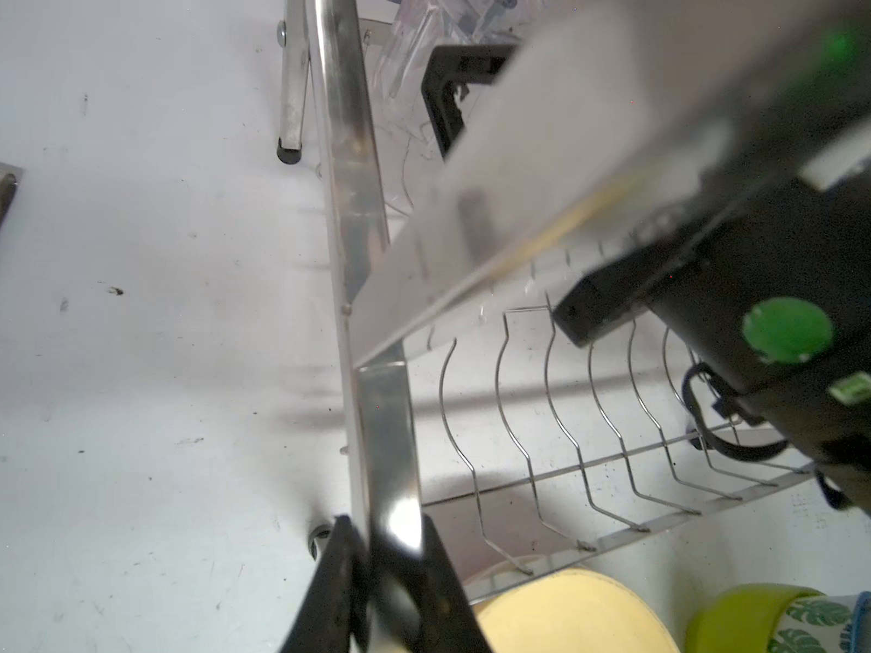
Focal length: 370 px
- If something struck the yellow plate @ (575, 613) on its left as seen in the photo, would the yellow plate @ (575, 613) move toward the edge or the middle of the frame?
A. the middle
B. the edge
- B
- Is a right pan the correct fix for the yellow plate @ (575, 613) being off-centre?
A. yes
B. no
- A
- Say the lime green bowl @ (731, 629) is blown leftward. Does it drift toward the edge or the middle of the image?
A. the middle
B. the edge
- A
